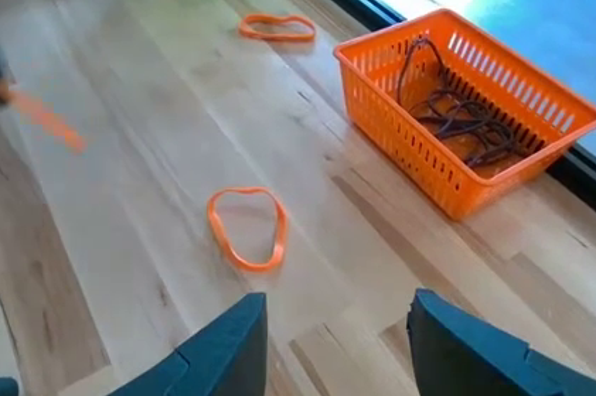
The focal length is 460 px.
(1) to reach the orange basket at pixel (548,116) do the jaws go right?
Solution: Yes
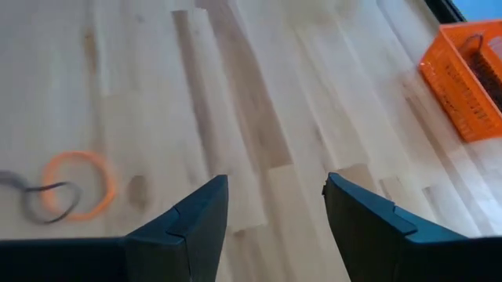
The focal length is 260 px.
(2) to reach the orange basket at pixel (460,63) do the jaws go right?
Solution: Yes
